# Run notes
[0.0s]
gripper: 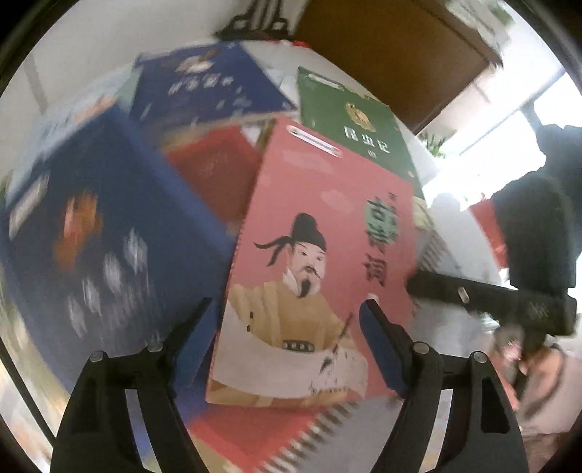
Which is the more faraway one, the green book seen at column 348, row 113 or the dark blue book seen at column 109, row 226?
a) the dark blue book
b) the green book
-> b)
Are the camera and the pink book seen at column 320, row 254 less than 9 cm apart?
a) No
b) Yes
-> a)
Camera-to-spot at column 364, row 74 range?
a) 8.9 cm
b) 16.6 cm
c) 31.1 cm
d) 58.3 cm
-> c)
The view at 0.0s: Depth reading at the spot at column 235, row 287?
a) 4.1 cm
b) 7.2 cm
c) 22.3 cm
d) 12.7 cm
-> d)
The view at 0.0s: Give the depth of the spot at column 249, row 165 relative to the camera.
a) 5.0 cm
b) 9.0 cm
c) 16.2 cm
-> c)
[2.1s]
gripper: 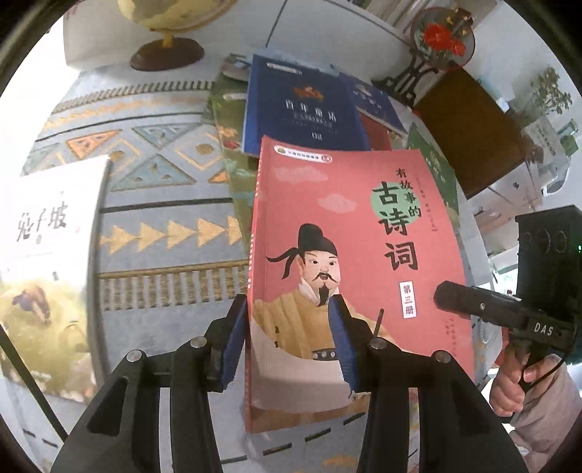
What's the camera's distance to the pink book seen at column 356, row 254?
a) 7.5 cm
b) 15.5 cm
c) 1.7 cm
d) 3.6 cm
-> b)
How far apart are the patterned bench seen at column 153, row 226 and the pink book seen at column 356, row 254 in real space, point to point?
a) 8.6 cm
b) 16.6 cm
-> b)
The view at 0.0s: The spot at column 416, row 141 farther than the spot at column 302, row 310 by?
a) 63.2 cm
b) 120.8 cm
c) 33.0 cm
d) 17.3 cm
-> d)
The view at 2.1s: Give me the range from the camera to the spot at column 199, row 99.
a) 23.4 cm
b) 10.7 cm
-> a)
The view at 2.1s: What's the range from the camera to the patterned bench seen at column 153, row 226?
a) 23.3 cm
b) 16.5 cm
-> b)
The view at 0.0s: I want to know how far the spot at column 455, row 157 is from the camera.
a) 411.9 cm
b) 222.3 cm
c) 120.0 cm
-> c)
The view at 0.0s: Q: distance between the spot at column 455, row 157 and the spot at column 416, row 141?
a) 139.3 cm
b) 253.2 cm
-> a)
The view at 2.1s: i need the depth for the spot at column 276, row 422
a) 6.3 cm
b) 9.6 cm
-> b)
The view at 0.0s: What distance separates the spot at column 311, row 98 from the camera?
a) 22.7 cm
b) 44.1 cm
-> a)
